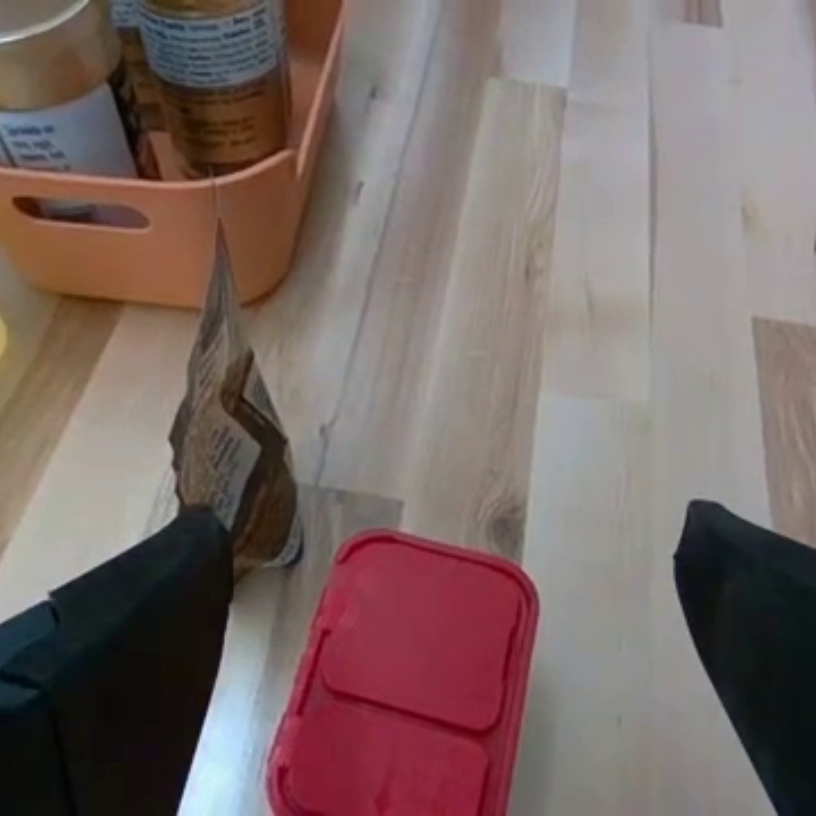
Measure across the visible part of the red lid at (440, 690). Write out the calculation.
Physical size ≈ 4.8 cm
Opposite edges: (300, 667), (523, 704)
Apparent size = sqrt((523 - 300)^2 + (704 - 667)^2) = 226 px
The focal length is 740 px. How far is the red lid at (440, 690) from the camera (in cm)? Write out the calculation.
Distance = focal length * physical size / apparent size = 740 * 4.8 / 226 = 15.7 cm
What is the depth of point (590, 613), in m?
0.247
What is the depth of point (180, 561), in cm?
8.4
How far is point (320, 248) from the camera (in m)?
0.334
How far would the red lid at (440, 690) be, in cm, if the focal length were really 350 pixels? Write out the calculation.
Distance = focal length * physical size / apparent size = 350 * 4.8 / 226 = 7.4 cm
